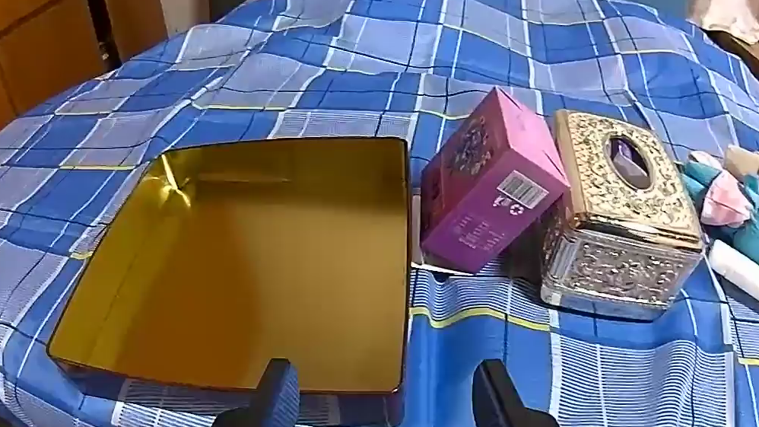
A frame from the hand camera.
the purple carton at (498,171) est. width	14.5 cm
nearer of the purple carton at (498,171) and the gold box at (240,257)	the purple carton
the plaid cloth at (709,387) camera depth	29.5 cm
